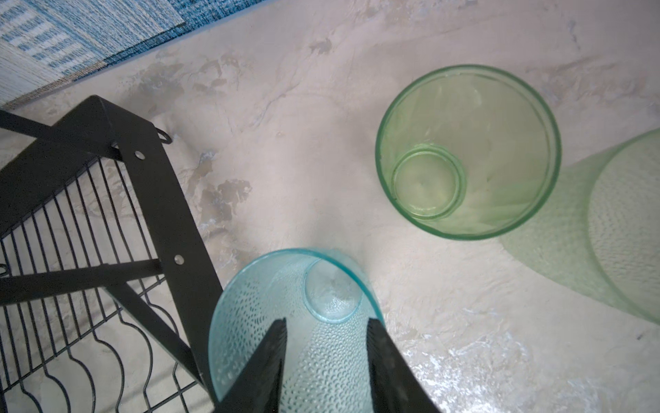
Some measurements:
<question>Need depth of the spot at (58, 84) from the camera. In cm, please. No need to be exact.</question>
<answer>32 centimetres</answer>
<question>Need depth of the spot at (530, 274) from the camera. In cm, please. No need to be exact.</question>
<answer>18 centimetres</answer>
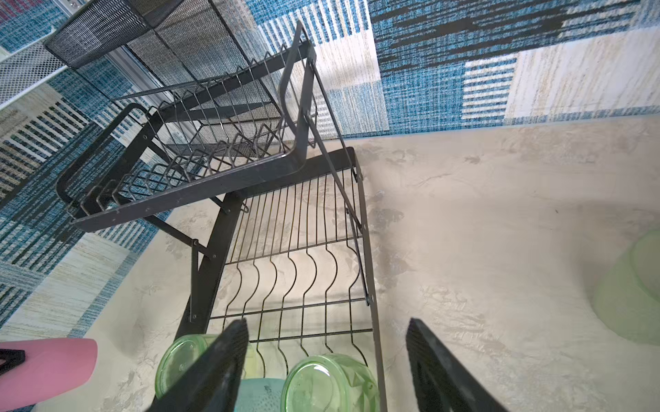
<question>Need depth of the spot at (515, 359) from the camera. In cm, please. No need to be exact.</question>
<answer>25 centimetres</answer>
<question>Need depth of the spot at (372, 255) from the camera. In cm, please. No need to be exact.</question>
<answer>37 centimetres</answer>
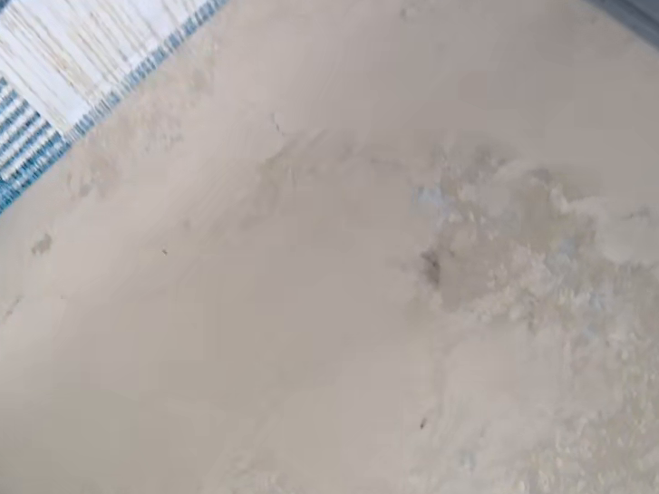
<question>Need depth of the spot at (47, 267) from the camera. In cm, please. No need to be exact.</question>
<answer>47 centimetres</answer>
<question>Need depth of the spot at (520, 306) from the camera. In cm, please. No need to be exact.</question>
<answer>34 centimetres</answer>
